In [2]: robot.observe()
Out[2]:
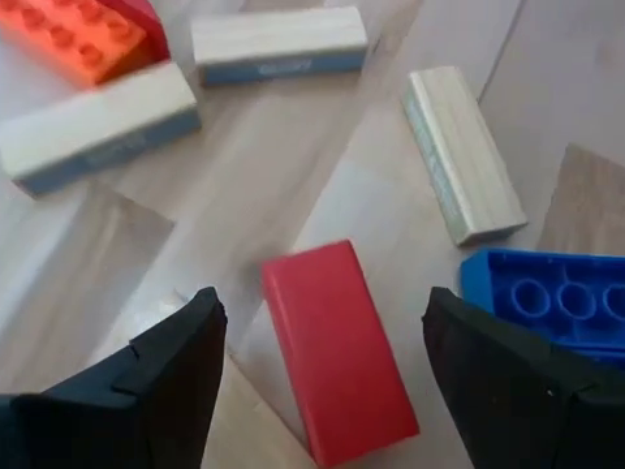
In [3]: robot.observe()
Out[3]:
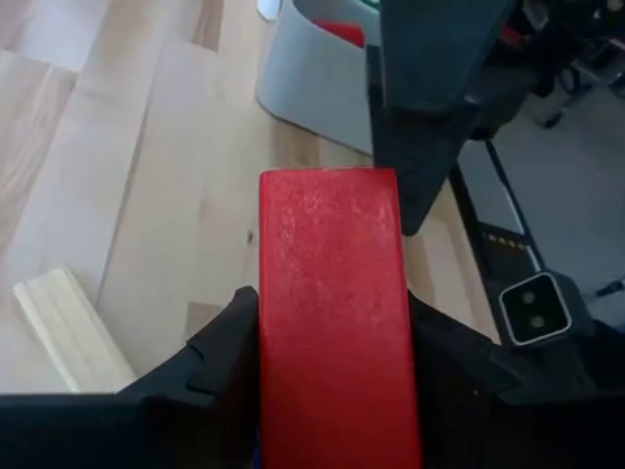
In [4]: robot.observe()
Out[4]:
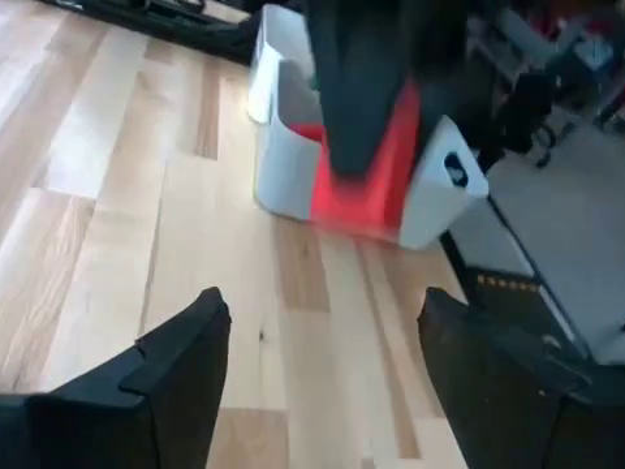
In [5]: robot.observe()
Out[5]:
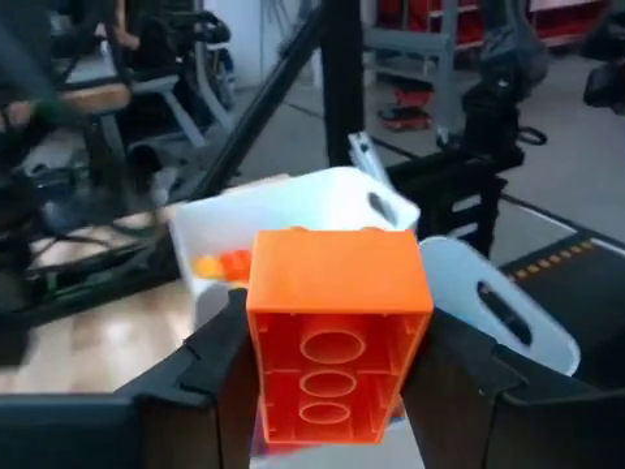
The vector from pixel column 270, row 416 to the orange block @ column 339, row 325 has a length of 0.04 m.
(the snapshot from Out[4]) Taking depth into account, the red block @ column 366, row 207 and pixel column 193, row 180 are 0.23 m apart.
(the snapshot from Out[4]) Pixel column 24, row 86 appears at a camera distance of 0.34 m.
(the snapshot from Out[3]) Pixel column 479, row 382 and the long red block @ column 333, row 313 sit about 0.03 m from each other.
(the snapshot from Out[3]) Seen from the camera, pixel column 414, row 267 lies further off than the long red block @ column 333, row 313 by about 0.24 m.
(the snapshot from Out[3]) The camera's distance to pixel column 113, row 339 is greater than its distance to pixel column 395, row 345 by 0.11 m.
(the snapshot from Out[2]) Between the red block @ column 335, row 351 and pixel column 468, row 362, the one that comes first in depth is pixel column 468, row 362.
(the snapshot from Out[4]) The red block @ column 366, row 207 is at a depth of 0.16 m.
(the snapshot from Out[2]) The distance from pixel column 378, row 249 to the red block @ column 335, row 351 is 0.06 m.
